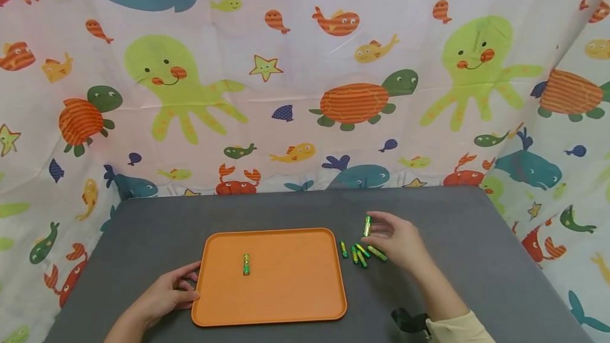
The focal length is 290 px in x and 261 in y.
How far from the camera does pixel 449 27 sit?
53.1 cm

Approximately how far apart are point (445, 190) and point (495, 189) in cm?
35.8

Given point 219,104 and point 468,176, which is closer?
point 219,104

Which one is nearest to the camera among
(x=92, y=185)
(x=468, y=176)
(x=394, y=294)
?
(x=394, y=294)

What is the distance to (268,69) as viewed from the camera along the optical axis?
1.855 feet

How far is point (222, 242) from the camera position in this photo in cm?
70.6

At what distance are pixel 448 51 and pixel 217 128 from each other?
51.8 centimetres

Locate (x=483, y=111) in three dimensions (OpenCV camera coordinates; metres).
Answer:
(0.408, -0.153, 0.679)

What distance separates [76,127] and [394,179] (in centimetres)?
79.2

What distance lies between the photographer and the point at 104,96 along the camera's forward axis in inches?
23.40

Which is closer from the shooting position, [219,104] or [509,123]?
[219,104]

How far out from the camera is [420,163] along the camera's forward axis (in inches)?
30.90

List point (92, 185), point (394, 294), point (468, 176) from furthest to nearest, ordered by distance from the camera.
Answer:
point (468, 176), point (92, 185), point (394, 294)

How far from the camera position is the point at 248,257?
0.680 meters

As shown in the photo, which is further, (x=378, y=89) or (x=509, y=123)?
(x=509, y=123)

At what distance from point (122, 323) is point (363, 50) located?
678 mm

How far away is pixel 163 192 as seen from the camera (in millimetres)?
827

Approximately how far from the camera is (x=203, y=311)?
0.590m

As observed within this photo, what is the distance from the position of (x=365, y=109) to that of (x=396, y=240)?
31.7 centimetres

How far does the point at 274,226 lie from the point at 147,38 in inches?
20.89

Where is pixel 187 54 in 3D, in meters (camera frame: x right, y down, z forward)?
(-0.228, -0.251, 0.544)

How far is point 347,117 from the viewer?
2.193ft

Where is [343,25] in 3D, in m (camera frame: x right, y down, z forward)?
(0.069, -0.293, 0.515)
